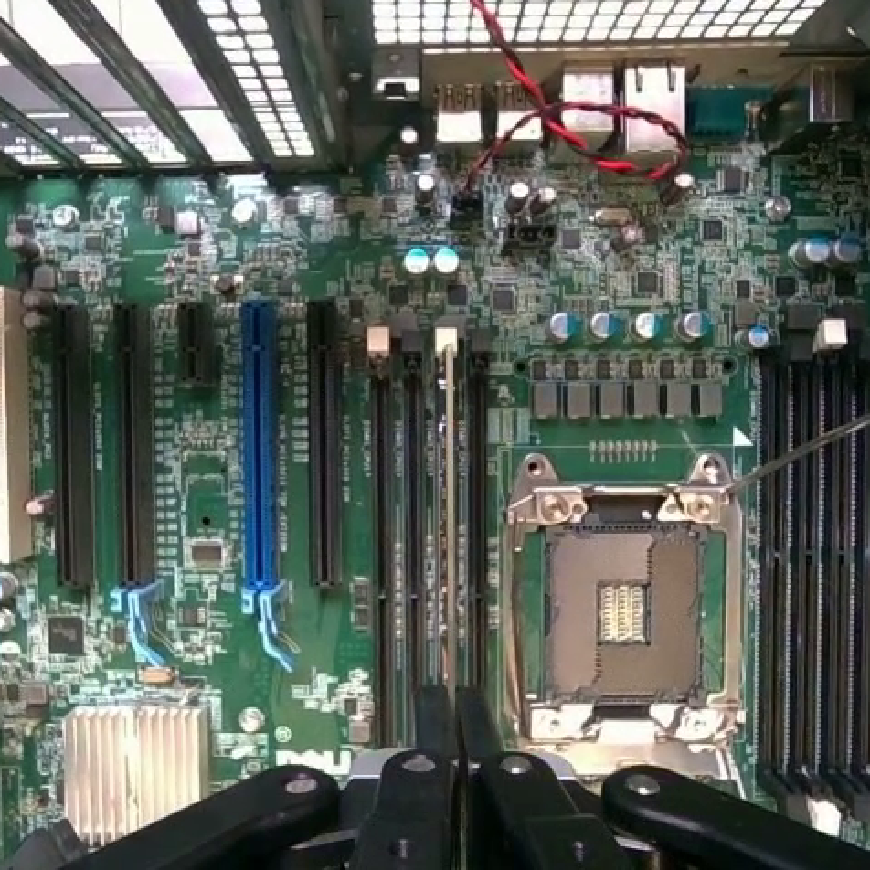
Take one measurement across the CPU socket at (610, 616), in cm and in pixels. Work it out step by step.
True size: about 7.8 cm
Edge pixels: (501, 616), (742, 616)
Size in the image = 742 - 501 = 241 px
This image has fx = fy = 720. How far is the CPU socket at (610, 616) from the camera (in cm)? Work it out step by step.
Distance from the camera = focal length * true size / size in the image = 720 * 7.8 / 241 = 23.3 cm
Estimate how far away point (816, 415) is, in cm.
22.6
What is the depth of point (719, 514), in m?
0.228
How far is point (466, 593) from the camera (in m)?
0.232
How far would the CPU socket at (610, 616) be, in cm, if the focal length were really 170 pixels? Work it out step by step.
Distance from the camera = focal length * true size / size in the image = 170 * 7.8 / 241 = 5.5 cm
